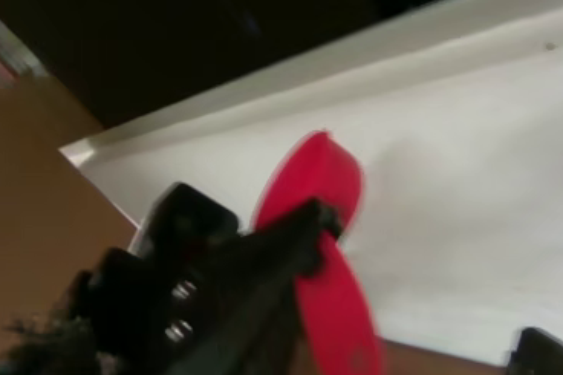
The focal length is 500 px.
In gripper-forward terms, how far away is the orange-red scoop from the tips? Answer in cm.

4.1

